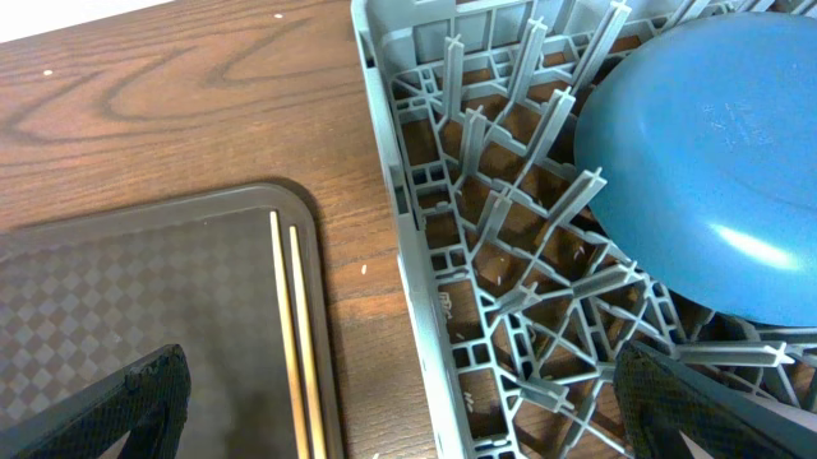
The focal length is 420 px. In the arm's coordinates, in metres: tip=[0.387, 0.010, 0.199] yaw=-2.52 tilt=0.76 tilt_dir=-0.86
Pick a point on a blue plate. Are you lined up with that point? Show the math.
Blue plate: at (696, 129)
Going straight down, the gripper lands at: (423, 373)
Offset right in the image ≈ 0.147 m
Offset up in the image ≈ 0.124 m
Image right, in the arm's axes = (cos(yaw), sin(yaw)) = (cos(-2.52), sin(-2.52)) = (-0.813, -0.582)
Image up, in the arm's axes = (-sin(yaw), cos(yaw)) = (0.582, -0.813)
Move = offset right * image right + offset up * image up = 0.147 * (-0.813, -0.582) + 0.124 * (0.582, -0.813) = (-0.047, -0.186) m
Target = tip + move = (0.387, 0.010) + (-0.047, -0.186) = (0.340, -0.176) m
Length of the move = sqrt((-0.047)^2 + (-0.186)^2) = 0.192 m
Lined up (within 0.02 m)? 0.192 >= 0.02, so no
